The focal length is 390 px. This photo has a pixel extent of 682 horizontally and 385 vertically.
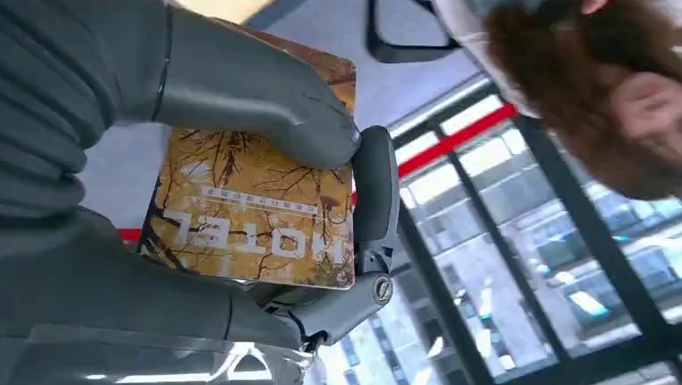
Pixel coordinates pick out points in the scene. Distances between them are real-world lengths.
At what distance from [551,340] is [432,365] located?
101.8 cm

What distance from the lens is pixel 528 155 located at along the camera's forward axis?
10.540ft

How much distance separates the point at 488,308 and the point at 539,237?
0.730 meters

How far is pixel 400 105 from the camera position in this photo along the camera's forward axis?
3211 millimetres

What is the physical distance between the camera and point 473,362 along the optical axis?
10.686 ft

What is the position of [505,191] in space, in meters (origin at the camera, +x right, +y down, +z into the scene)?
(1.400, -0.012, 3.264)

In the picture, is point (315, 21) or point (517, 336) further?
point (517, 336)

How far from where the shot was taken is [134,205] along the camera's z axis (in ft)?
9.228

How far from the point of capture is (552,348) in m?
3.055

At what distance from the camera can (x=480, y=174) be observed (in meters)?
3.351

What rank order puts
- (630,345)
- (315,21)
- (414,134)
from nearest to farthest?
1. (315,21)
2. (630,345)
3. (414,134)

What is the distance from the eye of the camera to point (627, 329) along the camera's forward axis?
2850 millimetres

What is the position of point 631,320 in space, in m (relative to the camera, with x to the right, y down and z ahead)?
(2.195, 0.966, 2.841)

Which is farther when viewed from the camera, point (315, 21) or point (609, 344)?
point (609, 344)

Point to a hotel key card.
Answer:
(258,210)

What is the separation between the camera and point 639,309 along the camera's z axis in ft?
9.107

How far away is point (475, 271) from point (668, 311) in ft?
4.452

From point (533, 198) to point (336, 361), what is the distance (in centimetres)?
239.5
